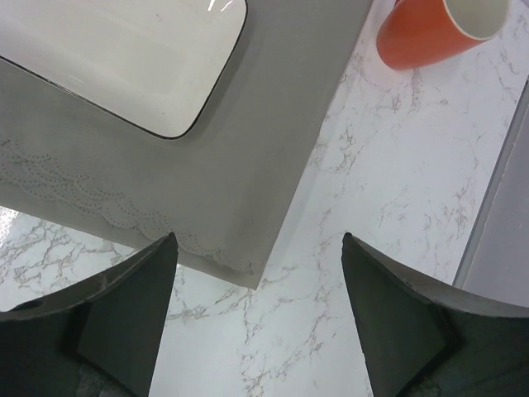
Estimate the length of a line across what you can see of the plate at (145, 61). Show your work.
Real size ~ 14.8 cm
Opposite edges: (25, 69), (222, 69)
Size in the image = 222 - 25 = 197 px
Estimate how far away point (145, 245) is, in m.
0.284
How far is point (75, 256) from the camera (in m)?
0.277
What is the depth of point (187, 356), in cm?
30.5
